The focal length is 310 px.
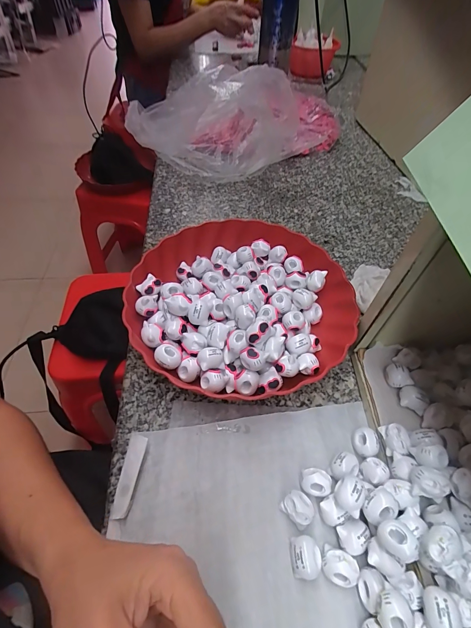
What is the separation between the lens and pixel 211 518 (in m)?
0.251

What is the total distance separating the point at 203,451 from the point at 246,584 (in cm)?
9.7

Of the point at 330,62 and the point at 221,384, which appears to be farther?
the point at 330,62

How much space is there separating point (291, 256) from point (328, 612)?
344 millimetres

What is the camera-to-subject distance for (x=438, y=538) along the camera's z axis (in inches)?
8.15

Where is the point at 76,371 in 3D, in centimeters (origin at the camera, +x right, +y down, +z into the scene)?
(-31.8, 11.5, 62.5)

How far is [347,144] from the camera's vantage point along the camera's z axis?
2.485 ft

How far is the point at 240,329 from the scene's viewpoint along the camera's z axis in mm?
314

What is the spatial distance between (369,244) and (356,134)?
18.62 inches

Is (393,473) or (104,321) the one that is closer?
(393,473)

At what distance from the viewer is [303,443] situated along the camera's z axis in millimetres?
292

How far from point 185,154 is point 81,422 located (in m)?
0.667

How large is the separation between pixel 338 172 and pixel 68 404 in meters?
0.774

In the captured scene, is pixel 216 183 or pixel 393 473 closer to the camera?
pixel 393 473

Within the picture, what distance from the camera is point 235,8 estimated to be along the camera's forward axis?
148.2 centimetres

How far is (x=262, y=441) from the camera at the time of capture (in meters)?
0.290

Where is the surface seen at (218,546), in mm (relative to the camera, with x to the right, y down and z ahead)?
(-13, 178, 240)

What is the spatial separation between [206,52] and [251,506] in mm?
2169

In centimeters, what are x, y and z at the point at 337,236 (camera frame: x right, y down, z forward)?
(16.4, -12.5, 50.4)

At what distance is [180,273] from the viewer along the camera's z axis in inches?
15.80

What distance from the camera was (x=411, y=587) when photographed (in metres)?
0.216

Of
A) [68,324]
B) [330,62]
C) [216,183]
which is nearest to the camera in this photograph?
[216,183]

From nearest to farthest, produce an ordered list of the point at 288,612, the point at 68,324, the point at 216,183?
the point at 288,612 → the point at 216,183 → the point at 68,324
